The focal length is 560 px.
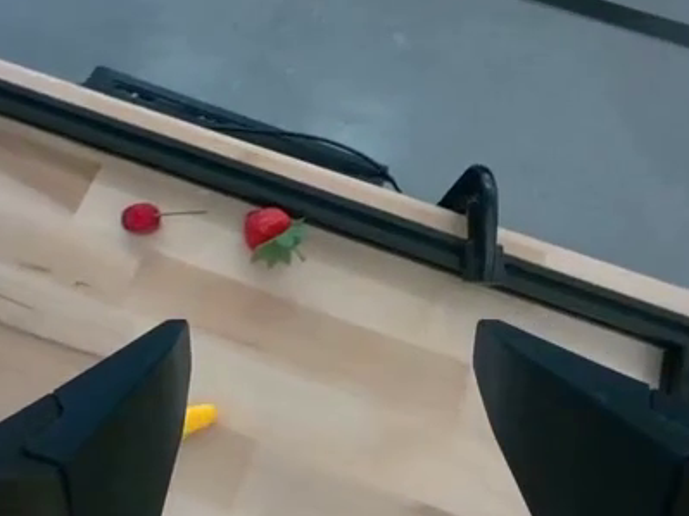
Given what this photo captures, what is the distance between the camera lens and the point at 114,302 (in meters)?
0.350

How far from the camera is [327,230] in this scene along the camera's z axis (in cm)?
38.0

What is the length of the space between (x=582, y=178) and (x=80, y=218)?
126.0cm

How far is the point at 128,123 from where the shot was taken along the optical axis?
1.218 ft

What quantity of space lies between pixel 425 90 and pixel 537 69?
0.986 feet

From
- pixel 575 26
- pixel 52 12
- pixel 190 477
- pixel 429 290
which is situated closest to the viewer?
pixel 190 477

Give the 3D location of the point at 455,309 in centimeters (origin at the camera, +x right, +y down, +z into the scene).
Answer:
(7.0, 3.3, 37.4)

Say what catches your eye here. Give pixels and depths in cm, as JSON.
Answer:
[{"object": "strawberry", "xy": [271, 232], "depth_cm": 35.0}]

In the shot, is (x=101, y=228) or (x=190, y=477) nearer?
(x=190, y=477)

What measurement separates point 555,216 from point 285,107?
676 millimetres

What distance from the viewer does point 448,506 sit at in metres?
0.339

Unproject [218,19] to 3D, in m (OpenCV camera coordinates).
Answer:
(-0.323, -0.609, 1.407)

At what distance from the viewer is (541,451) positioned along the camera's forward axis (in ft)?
0.297

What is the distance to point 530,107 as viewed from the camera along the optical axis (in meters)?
1.422

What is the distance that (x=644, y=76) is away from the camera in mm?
1489

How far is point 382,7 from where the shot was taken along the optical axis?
1473 millimetres

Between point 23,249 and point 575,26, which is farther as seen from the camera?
point 575,26

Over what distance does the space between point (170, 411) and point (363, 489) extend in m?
0.276
